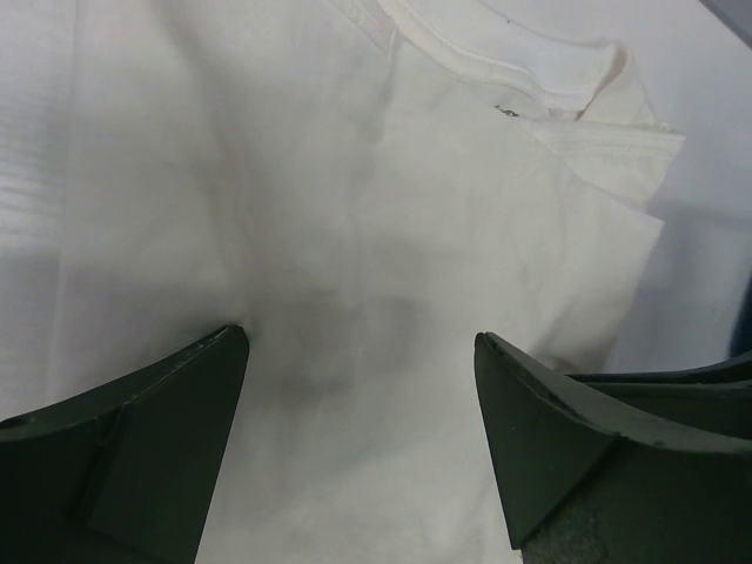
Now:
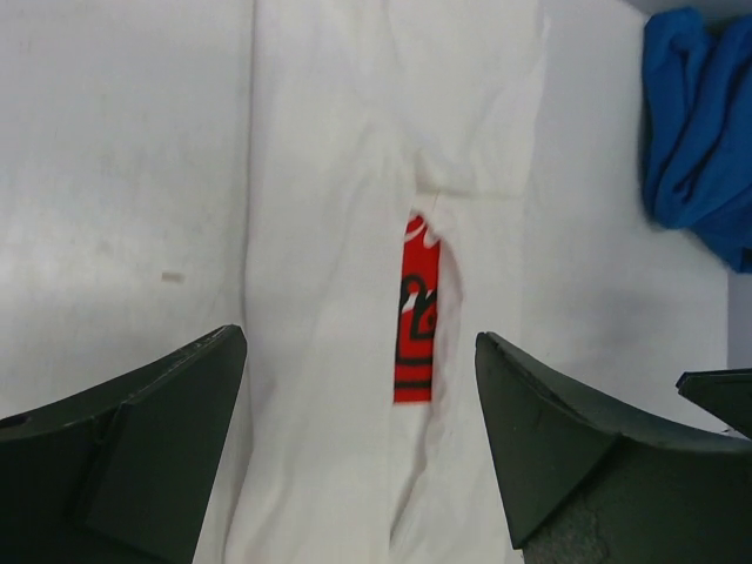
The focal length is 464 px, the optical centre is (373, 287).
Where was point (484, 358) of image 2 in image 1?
on the gripper
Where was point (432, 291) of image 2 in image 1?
out of view
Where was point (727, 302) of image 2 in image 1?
out of view
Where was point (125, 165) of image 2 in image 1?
out of view
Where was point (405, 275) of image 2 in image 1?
out of view
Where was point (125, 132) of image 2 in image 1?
out of view
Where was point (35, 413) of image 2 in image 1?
on the gripper
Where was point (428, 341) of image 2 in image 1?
out of view
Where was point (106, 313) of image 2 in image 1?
out of view
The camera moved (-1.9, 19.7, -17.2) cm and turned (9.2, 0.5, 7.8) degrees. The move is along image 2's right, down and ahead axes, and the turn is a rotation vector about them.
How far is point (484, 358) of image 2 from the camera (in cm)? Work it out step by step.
Match in image 1: it moves with the camera, so can't triangulate
Depth by eye ~ 13.7 cm
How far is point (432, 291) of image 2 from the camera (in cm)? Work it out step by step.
Match in image 1: out of view, so can't triangulate
Depth by eye ~ 35.4 cm
